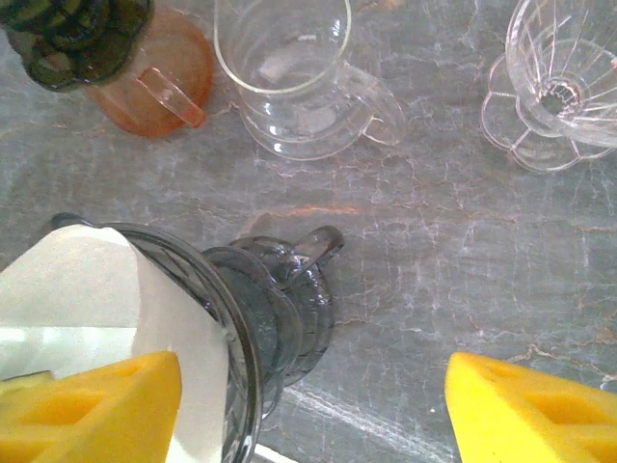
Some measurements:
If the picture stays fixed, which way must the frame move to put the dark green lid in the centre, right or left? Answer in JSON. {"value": "left"}
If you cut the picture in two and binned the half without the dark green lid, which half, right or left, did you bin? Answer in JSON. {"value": "right"}
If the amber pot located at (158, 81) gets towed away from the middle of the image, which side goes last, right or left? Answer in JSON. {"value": "right"}
